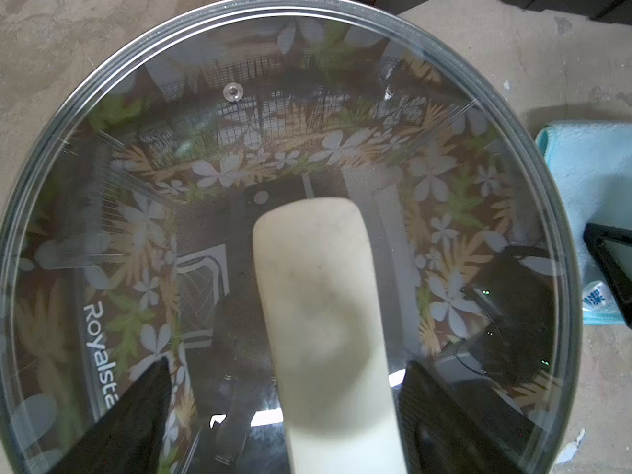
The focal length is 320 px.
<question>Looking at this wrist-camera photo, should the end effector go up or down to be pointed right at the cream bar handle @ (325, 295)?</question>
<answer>up</answer>
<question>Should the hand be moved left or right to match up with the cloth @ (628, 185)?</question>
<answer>right</answer>
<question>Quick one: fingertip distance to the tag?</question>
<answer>30.2 centimetres</answer>
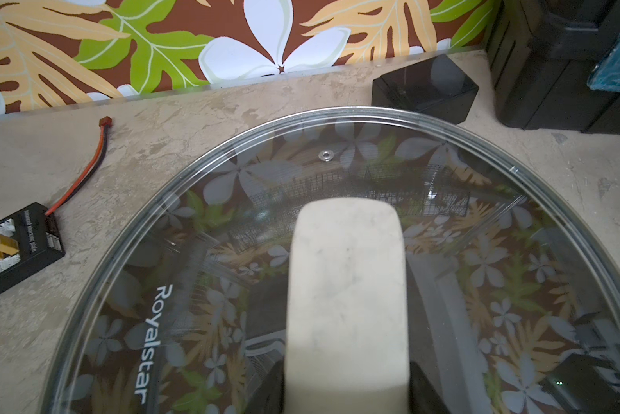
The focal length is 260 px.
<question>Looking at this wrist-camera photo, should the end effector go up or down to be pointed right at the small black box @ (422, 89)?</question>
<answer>up</answer>
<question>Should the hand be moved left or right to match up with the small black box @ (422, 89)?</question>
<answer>right</answer>
